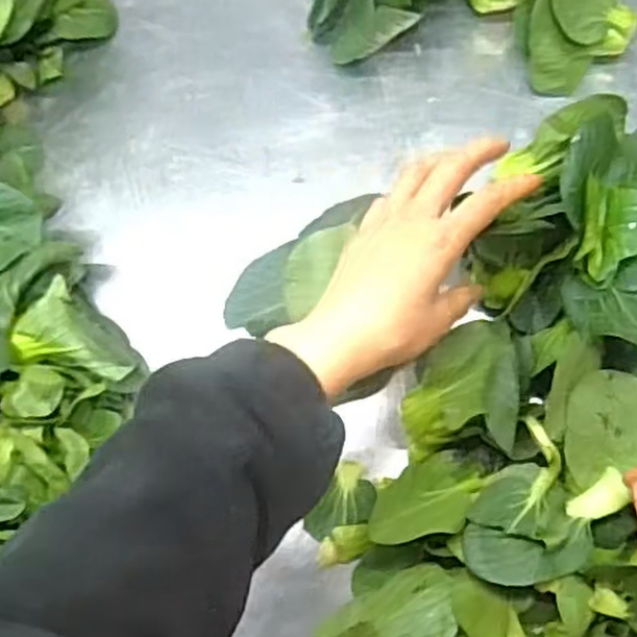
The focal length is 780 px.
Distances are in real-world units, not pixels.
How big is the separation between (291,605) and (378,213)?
28.5 cm

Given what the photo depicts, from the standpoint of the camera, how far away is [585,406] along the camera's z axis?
0.501 metres

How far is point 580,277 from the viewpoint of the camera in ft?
1.719

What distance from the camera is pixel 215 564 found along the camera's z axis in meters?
0.353

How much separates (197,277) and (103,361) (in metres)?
0.100

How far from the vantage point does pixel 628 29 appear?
59.3 cm

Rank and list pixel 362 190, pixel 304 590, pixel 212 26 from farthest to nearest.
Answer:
pixel 212 26 > pixel 362 190 > pixel 304 590

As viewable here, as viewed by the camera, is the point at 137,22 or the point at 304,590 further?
the point at 137,22

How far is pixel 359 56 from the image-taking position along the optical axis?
64.3 centimetres

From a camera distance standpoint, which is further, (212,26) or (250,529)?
(212,26)

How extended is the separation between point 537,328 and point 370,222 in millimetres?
141

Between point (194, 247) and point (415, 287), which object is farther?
point (194, 247)

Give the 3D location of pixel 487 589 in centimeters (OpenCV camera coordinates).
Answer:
(11.2, 18.0, 48.7)

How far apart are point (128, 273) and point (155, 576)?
0.357 meters

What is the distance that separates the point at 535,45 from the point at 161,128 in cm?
30.0

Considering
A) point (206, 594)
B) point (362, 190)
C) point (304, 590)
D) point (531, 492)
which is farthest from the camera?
point (362, 190)

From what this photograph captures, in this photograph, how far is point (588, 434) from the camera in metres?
0.502

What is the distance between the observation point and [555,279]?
53.2 centimetres

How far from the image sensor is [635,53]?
2.040 feet

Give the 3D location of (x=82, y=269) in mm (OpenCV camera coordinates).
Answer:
(-178, -34, 630)

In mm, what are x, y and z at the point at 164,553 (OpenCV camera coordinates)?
(-65, 100, 329)

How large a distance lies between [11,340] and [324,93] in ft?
0.996

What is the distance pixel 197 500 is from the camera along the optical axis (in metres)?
0.345
